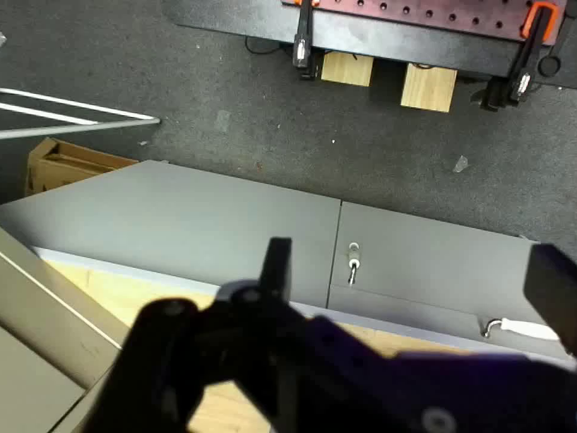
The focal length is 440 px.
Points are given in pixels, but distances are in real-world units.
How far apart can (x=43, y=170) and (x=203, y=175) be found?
20.03 inches

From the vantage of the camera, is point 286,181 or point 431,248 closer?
point 431,248

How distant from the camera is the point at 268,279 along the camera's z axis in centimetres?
12.9

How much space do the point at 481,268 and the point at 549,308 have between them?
34.11 inches

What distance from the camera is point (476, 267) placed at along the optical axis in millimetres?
940

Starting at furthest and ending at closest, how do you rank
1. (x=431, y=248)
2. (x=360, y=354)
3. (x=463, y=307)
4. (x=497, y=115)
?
(x=497, y=115) > (x=431, y=248) > (x=463, y=307) > (x=360, y=354)

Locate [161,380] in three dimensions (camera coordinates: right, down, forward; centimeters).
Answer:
(-2.4, 3.1, 8.6)

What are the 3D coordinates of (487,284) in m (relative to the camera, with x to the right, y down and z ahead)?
(0.392, 0.134, 0.843)

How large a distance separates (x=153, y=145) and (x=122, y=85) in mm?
206

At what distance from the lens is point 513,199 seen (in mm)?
1345

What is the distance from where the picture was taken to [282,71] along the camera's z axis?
53.65 inches

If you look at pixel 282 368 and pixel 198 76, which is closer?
pixel 282 368

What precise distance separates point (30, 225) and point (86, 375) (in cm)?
29.5

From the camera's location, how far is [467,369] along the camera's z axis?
0.090 meters

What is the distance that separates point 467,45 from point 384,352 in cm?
39.3

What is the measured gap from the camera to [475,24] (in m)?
0.487

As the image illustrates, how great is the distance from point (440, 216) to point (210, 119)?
2.629 feet

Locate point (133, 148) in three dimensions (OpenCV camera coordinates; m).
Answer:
(-0.507, -0.225, 1.490)

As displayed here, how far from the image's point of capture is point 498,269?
0.958 m

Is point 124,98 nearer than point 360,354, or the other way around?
point 360,354

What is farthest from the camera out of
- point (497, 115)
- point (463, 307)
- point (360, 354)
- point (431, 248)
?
point (497, 115)

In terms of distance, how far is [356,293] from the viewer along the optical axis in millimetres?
692

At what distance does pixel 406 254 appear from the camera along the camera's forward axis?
94.0 centimetres
